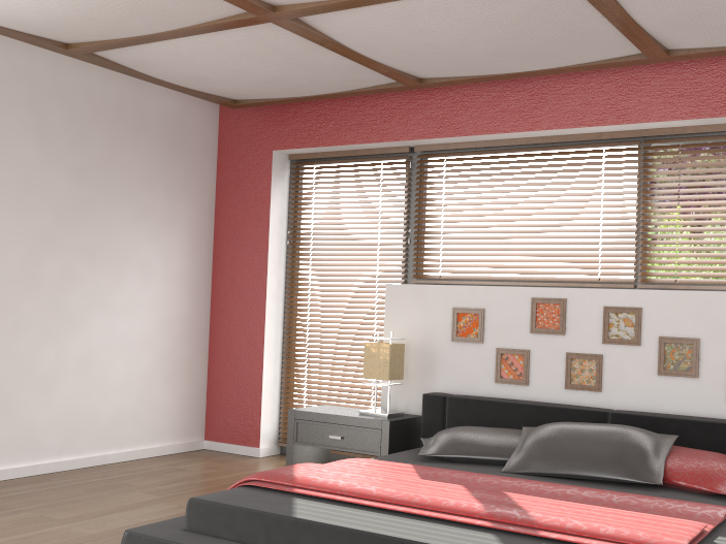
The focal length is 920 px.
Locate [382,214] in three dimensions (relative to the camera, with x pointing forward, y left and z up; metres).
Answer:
(6.08, -0.13, 0.38)

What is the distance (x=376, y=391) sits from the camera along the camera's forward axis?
17.7 ft

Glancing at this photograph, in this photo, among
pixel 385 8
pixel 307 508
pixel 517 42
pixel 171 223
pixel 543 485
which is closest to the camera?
pixel 307 508

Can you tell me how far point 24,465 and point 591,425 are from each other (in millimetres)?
3154

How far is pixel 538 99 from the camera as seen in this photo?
208 inches

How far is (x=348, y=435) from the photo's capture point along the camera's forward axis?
17.1 ft

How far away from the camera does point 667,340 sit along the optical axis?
4.73 meters

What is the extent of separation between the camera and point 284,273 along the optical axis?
643 centimetres

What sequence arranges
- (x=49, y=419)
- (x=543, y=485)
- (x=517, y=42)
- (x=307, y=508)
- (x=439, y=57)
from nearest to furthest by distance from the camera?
(x=307, y=508) → (x=543, y=485) → (x=517, y=42) → (x=439, y=57) → (x=49, y=419)

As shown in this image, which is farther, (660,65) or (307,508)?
(660,65)

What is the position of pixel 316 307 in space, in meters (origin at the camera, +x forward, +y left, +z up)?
(6.23, 0.32, -0.24)

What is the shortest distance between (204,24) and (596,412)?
9.03 feet

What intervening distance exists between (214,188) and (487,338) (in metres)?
2.40

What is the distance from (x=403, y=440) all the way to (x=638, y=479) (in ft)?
5.17

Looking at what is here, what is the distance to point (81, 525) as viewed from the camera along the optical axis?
4.10 meters

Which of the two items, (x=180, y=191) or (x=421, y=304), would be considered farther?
(x=180, y=191)

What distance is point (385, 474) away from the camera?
12.3 feet

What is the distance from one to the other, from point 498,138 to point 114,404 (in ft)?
9.53

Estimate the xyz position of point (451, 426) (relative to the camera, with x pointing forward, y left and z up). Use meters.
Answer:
(5.14, -0.50, -0.87)

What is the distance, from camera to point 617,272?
5189 mm

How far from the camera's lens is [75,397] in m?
5.49

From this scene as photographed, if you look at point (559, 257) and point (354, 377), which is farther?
point (354, 377)

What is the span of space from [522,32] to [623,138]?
1.30m
